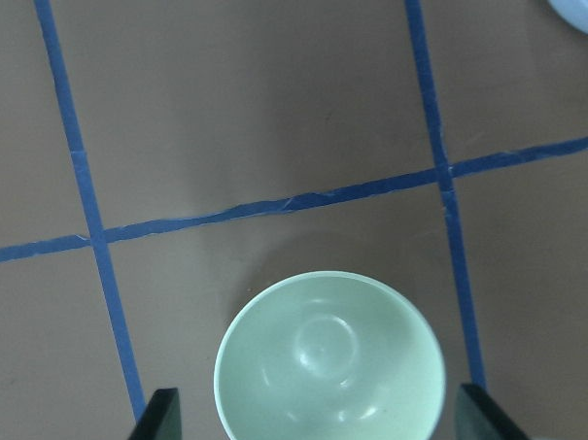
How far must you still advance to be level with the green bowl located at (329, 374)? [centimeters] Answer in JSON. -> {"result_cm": 14.6}
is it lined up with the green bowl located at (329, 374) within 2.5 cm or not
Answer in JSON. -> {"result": false}
